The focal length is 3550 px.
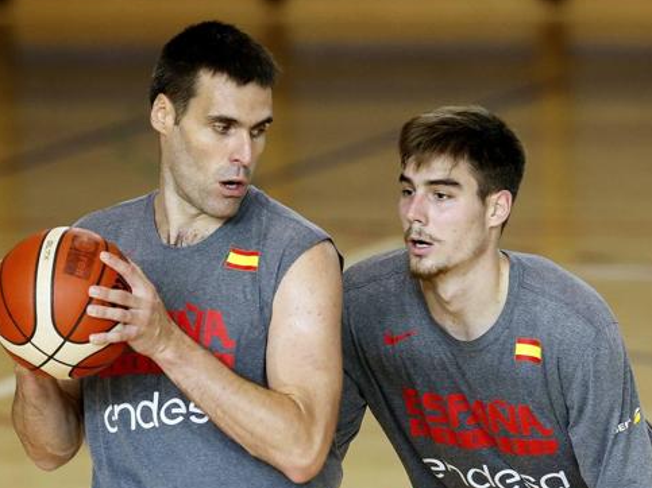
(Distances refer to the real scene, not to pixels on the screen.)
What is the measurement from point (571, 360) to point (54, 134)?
17.4 meters

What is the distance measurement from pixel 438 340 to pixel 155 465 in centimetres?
114

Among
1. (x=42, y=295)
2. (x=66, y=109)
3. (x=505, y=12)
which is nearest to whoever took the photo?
(x=42, y=295)

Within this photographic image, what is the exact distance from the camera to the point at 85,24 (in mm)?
33442

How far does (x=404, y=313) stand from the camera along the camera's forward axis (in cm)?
888

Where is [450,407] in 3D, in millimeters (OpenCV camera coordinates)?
(307, 405, 8765)

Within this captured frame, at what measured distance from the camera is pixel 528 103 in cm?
2608

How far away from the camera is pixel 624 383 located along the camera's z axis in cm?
841

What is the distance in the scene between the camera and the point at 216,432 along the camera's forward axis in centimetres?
781

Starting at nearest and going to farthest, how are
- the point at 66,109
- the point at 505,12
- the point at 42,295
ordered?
the point at 42,295 < the point at 66,109 < the point at 505,12

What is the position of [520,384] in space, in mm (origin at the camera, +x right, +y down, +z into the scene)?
(469, 340, 8546)

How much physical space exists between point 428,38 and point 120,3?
14.1 feet

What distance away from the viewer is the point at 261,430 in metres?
7.37

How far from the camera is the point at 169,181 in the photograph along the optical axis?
318 inches

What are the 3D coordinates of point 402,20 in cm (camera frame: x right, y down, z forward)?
(72, -209, 3310)

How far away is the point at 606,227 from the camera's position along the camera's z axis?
66.4 feet

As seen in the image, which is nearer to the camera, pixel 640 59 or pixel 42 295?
pixel 42 295

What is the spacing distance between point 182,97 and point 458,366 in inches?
49.5

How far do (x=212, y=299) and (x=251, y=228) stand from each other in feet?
0.63

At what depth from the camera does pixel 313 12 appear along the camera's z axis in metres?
33.7

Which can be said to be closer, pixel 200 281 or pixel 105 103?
pixel 200 281

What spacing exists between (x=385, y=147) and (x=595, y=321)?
52.9 feet

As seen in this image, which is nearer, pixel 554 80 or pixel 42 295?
pixel 42 295
